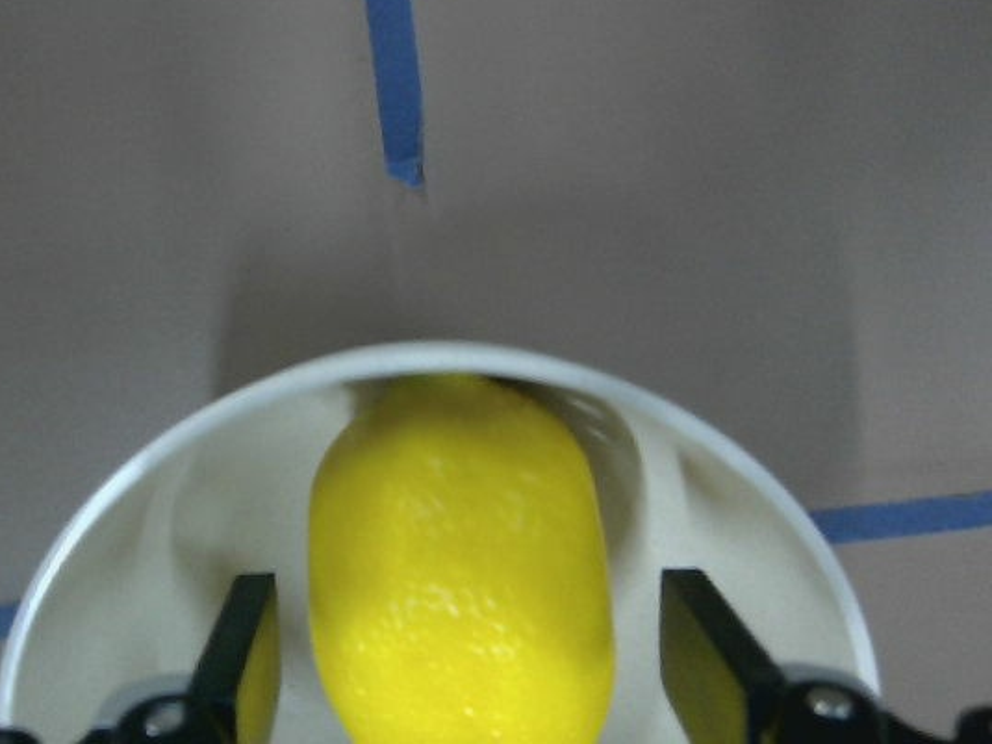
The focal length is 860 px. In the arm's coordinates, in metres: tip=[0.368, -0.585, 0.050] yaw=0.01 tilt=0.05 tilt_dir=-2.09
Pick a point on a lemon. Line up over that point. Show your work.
Lemon: pixel (458, 559)
Spot straight below the gripper: (465, 609)
Gap right in the picture ~ -0.001 m
Gap up in the picture ~ 0.013 m
Picture right, in the arm's axes = (cos(yaw), sin(yaw)) = (cos(0.01), sin(0.01)) = (1.000, 0.010)
Picture up, in the arm's axes = (-sin(yaw), cos(yaw)) = (-0.010, 1.000)
Move = gap right * picture right + gap up * picture up = -0.001 * (1.000, 0.010) + 0.013 * (-0.010, 1.000) = (-0.001, 0.013) m
Goal = tip + move = (0.368, -0.585) + (-0.001, 0.013) = (0.367, -0.572) m
Distance to move = sqrt((-0.001)**2 + 0.013**2) = 0.013 m
Already lined up (within 0.02 m)? 0.013 < 0.02, so yes
